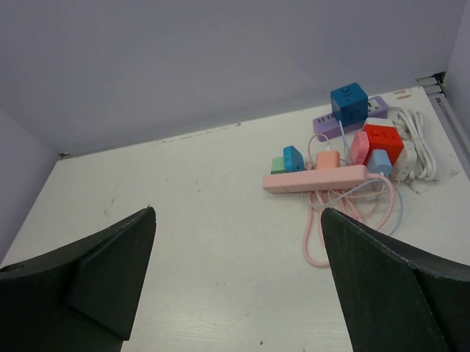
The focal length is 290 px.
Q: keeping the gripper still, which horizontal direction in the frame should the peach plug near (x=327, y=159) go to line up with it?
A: left
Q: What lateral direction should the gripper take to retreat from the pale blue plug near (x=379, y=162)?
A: left
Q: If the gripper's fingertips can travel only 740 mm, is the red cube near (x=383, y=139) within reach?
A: yes
